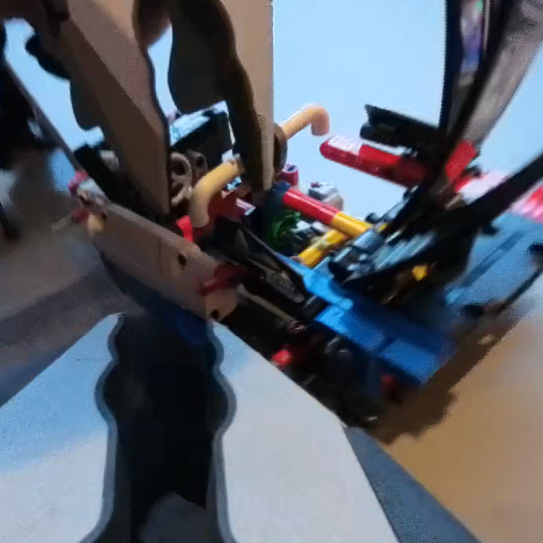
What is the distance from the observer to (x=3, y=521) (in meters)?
0.062

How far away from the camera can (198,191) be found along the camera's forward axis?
0.192 meters

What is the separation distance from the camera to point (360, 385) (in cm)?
17.9

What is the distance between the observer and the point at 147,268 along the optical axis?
20.2cm

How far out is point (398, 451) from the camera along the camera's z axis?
0.593ft

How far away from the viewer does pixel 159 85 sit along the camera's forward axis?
1.387 feet

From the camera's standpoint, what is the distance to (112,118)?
6.60 inches

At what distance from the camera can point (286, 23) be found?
46.2cm

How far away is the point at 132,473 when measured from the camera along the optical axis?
0.197 meters
